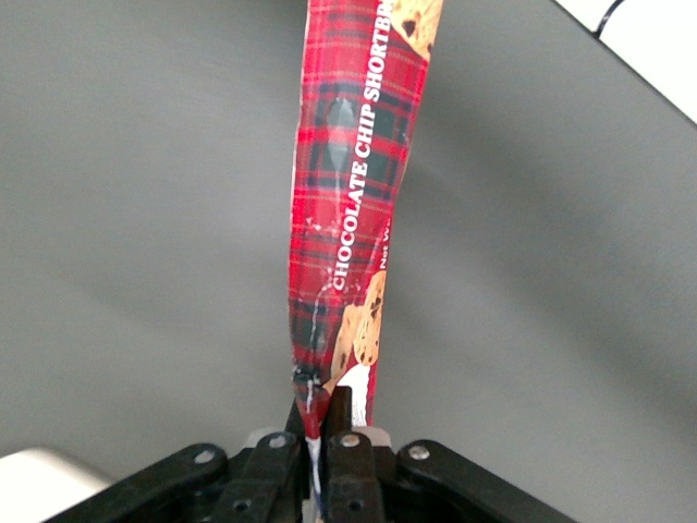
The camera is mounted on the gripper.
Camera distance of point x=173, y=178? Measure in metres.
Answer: 0.334 metres
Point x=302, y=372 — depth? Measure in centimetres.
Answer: 13.0 centimetres
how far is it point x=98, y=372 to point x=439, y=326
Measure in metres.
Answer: 0.291 metres
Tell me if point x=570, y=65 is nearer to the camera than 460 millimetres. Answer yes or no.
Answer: Yes
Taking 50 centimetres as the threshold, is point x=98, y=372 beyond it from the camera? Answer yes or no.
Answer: No
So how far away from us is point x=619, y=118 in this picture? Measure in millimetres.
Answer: 351 millimetres
